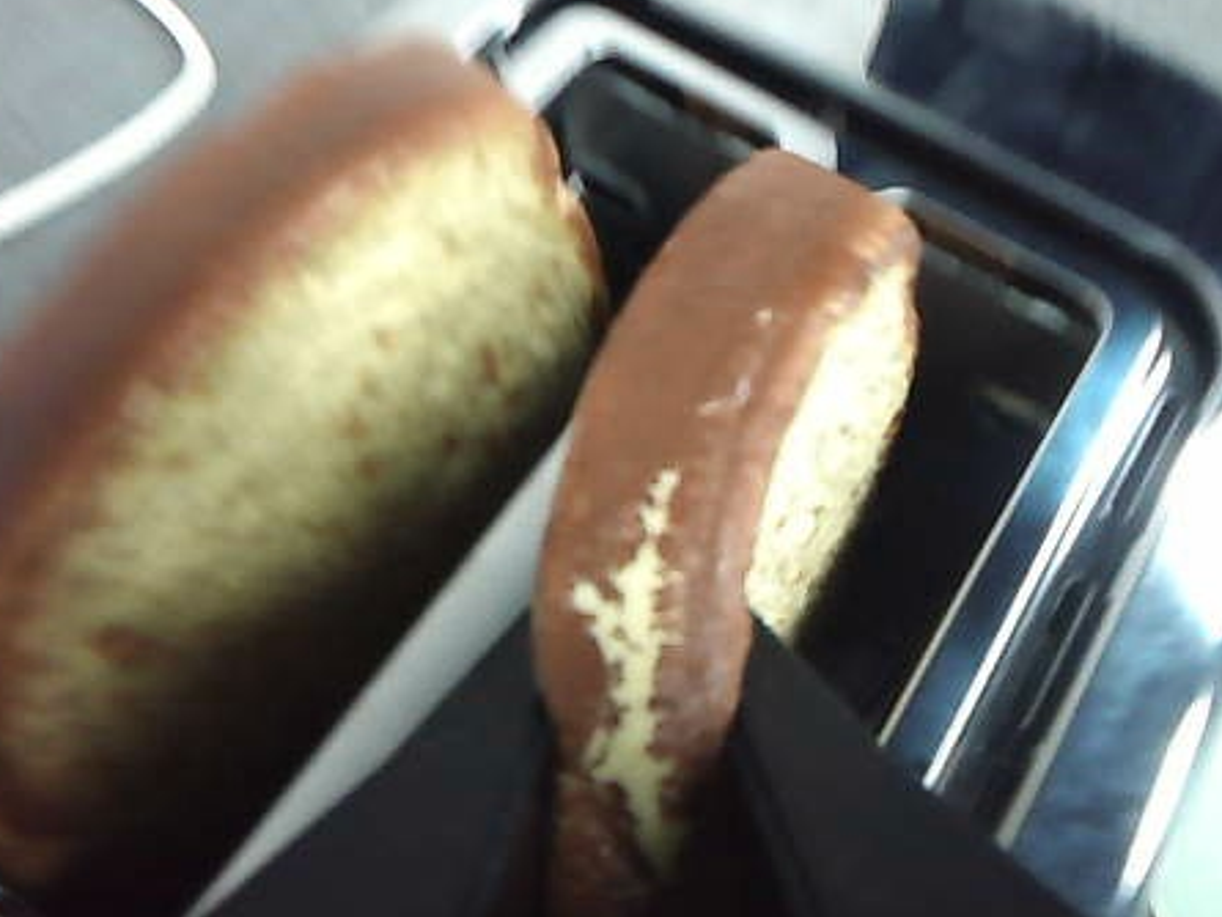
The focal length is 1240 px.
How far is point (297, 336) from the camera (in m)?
0.135
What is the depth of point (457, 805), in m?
0.080
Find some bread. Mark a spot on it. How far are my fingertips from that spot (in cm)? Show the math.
Where the fingertips would meet: pixel (648, 608), depth ≈ 12.3 cm
Bread: pixel (729, 476), depth ≈ 8.2 cm
Forward = object depth - fingertip depth = 8.2 - 12.3 = -4.1 cm
Right of the fingertips ≈ 0.5 cm
Down from the fingertips ≈ -1.9 cm
Straight-line distance = sqrt(forward^2 + right^2 + down^2) = sqrt((-4.1)^2 + 0.5^2 + (-1.9)^2) = 4.5 cm
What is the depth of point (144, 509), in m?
0.126
